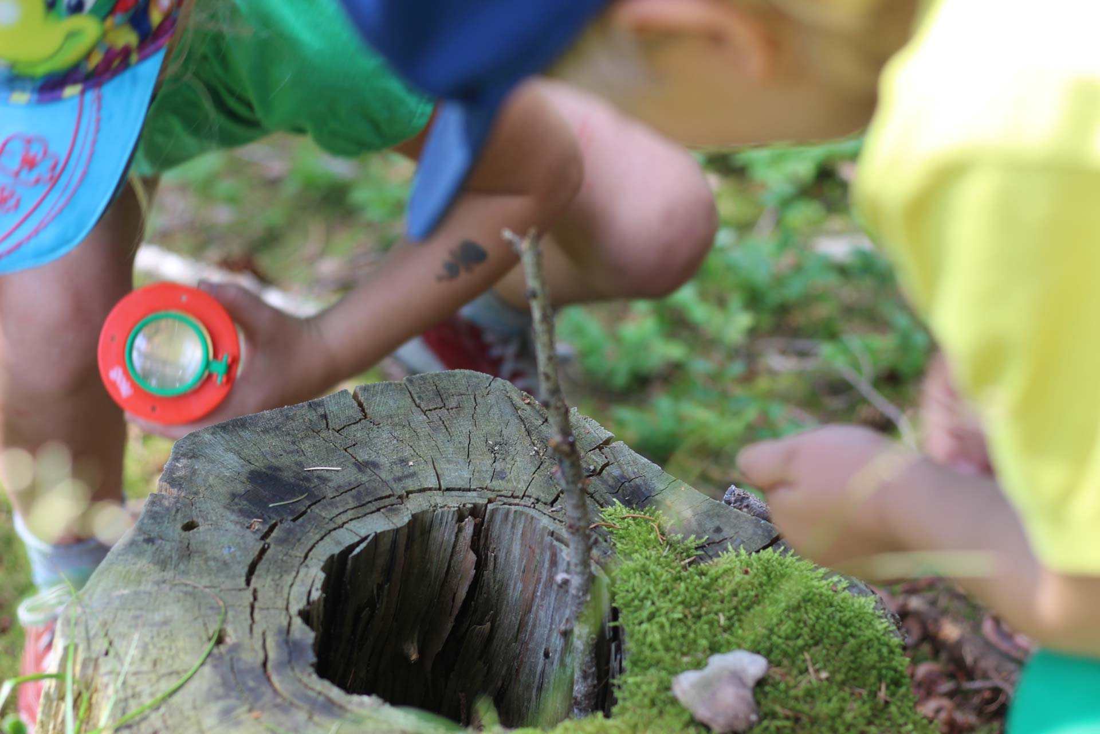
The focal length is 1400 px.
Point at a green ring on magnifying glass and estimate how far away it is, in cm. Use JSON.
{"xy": [197, 334], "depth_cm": 62.2}
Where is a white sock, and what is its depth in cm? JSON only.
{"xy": [59, 558], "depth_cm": 68.6}
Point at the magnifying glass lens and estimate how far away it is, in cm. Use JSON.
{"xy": [168, 354], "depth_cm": 62.4}
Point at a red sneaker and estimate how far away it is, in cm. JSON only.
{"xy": [472, 352], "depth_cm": 81.8}
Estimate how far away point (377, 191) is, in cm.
104.6
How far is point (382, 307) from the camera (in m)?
0.68
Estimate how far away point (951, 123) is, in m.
0.40
